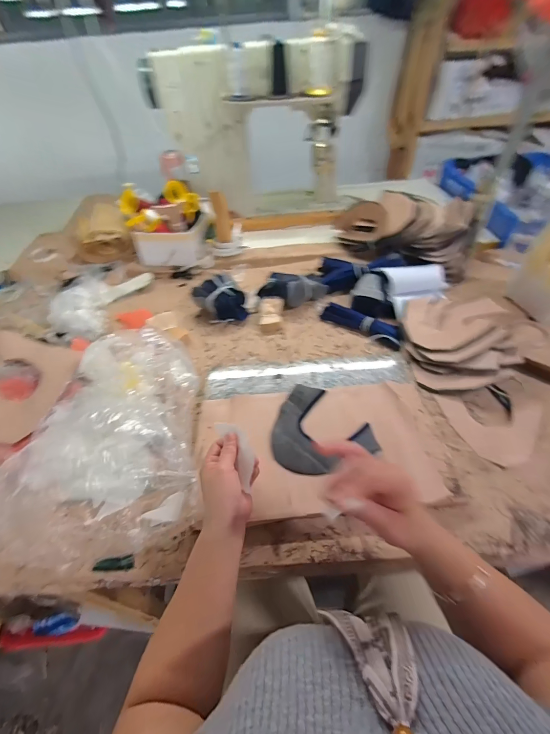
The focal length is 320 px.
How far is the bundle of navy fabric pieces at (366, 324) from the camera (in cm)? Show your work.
Opposite edges: (323, 308), (402, 341)
Physical size ~ 19.2 cm
Size in pixels = sqrt((402 - 323)**2 + (341 - 308)**2) = 86 px
Depth = focal length * physical size / size in pixels = 320 * 19.2 / 86 = 71.4 cm
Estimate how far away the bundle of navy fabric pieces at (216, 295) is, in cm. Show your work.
Opposite edges: (191, 297), (245, 297)
Physical size ~ 12.9 cm
Size in pixels = 245 - 191 = 54 px
Depth = focal length * physical size / size in pixels = 320 * 12.9 / 54 = 76.4 cm
